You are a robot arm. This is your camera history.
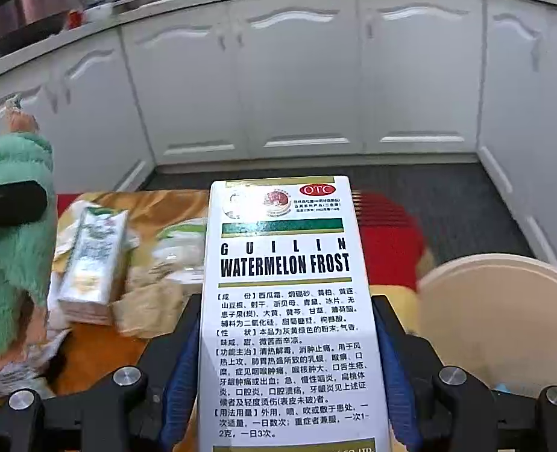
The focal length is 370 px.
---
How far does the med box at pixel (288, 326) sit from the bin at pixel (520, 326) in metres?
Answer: about 0.45 meters
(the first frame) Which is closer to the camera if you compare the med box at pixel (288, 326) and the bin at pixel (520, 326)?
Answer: the med box
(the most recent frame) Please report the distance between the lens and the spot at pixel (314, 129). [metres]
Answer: about 1.42 meters
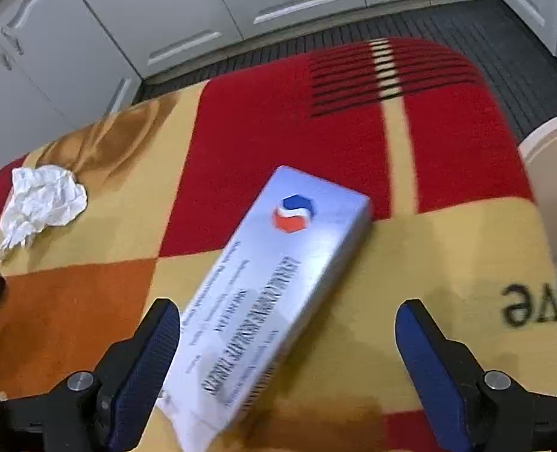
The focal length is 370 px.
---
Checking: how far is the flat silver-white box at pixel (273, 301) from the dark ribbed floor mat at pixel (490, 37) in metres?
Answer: about 1.16 meters
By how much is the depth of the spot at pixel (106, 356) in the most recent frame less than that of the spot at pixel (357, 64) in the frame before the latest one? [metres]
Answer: 1.14 meters
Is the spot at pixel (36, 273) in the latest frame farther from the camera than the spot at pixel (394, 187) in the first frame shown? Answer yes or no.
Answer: no
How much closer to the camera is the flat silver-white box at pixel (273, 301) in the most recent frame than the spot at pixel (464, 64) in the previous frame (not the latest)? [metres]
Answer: 1.00 meters
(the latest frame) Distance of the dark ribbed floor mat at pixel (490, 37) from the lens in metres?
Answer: about 0.89 meters
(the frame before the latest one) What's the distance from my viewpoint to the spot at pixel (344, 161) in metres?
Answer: about 1.48 meters
